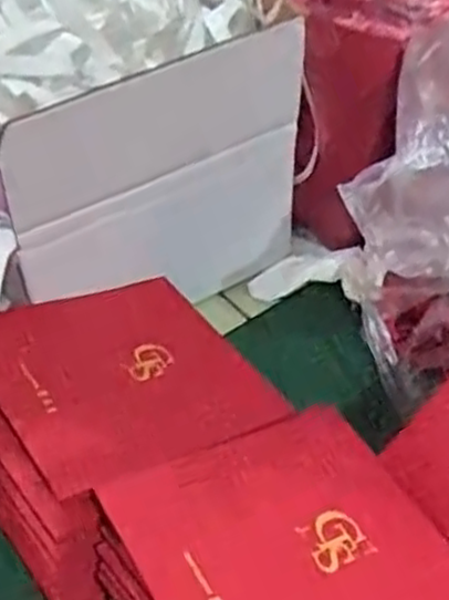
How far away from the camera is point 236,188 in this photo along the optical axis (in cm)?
49.8

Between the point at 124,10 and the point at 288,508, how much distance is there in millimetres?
266

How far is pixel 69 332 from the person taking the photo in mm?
451

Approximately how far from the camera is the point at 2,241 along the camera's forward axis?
428 mm

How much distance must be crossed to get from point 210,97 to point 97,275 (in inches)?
4.83

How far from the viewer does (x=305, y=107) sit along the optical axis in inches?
20.23

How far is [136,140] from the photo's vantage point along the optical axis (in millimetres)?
436

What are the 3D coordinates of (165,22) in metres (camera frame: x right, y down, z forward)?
(-0.031, -0.140, 0.422)

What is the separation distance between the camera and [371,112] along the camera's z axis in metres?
0.519

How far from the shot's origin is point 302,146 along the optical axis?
543 mm

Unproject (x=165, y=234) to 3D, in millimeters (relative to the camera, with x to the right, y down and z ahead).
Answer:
(-36, -39, 492)

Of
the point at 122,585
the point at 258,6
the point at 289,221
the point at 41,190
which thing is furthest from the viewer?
the point at 289,221

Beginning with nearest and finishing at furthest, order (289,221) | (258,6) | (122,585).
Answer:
(122,585), (258,6), (289,221)

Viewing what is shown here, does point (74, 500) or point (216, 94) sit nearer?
point (74, 500)

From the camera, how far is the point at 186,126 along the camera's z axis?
1.472ft

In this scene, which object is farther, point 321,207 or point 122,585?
point 321,207

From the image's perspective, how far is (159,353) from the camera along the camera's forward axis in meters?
0.446

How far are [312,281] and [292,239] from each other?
39 mm

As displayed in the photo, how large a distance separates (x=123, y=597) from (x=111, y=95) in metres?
0.242

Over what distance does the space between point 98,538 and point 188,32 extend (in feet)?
0.881

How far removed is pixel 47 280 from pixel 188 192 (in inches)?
3.88

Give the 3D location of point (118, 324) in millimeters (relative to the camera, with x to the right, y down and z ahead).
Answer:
(-62, 15, 464)
